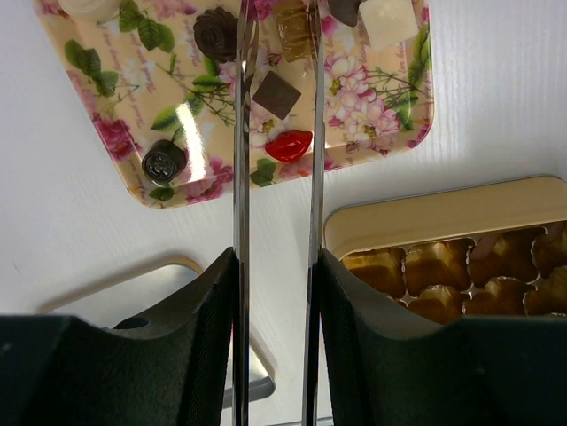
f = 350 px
Prompt: Ranking the dark swirl and the caramel block @ x=294, y=30 by distance from the camera, which comes out farther?
1) the caramel block 2) the dark swirl
Response: 2) the dark swirl

Prompt: From this vantage point, how far off is the dark square?
1) 5.4in 2) 8.2in
Response: 2) 8.2in

Prompt: Width across the dark square, please.
1) 4.2in 2) 0.9in 3) 1.9in
Response: 2) 0.9in

Prompt: For the log: distance between the chocolates @ x=215, y=34 and the dark square @ x=277, y=94?
1) 0.9in 2) 1.9in 3) 4.0in 4) 0.4in
Response: 2) 1.9in

Prompt: Estimate the distance between the camera and the white block @ x=387, y=19.
1) 1.7in 2) 3.6in 3) 15.5in 4) 7.4in
Response: 4) 7.4in

